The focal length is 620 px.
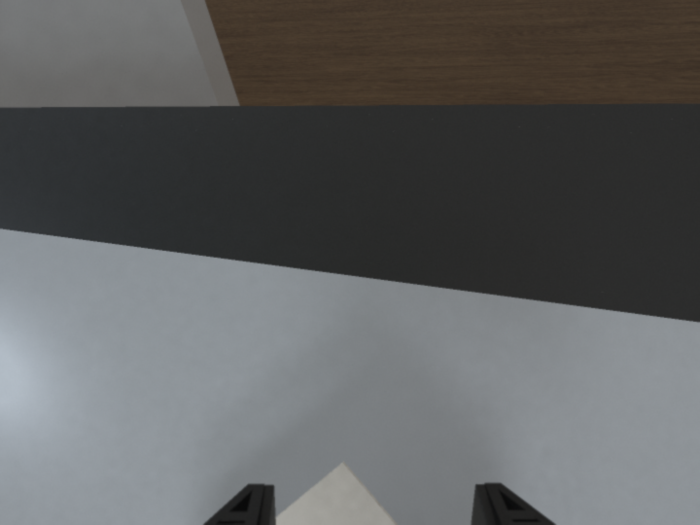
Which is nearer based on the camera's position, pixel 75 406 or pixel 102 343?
pixel 75 406

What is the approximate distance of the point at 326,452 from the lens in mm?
299

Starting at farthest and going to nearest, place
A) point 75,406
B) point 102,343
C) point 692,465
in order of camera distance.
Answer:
1. point 102,343
2. point 75,406
3. point 692,465

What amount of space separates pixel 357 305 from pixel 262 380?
68 millimetres

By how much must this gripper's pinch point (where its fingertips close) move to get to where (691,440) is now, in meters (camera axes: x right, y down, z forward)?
(0.145, 0.015, 0.114)

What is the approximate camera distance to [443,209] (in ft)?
1.31

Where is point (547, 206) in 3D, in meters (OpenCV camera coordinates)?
(0.123, -0.035, 0.387)

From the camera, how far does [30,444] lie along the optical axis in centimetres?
32.8

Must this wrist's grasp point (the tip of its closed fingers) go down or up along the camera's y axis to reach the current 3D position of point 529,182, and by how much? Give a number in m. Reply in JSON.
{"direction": "up", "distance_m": 0.116}

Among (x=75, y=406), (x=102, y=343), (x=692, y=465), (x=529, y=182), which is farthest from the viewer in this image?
(x=529, y=182)

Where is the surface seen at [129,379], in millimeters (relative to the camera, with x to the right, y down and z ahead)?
(-123, 65, 347)

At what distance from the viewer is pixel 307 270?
15.01 inches

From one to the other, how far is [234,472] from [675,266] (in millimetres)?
257

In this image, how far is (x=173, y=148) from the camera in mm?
494

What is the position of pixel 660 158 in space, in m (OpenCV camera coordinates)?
(0.199, -0.066, 0.399)

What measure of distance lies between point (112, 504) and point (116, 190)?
24.8cm

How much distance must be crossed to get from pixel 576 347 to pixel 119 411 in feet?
0.79

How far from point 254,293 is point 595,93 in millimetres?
1782

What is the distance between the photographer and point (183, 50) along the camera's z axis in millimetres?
1282

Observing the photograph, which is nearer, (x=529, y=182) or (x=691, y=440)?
(x=691, y=440)

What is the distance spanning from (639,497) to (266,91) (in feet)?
6.83

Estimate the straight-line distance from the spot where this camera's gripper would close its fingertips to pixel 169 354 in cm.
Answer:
22.2

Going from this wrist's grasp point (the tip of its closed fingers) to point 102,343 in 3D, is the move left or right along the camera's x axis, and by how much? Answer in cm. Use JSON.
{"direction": "left", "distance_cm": 15.2}

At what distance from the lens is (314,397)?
0.32m

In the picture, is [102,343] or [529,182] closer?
[102,343]

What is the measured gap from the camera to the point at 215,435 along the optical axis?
1.033ft

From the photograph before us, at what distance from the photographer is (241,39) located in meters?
2.48
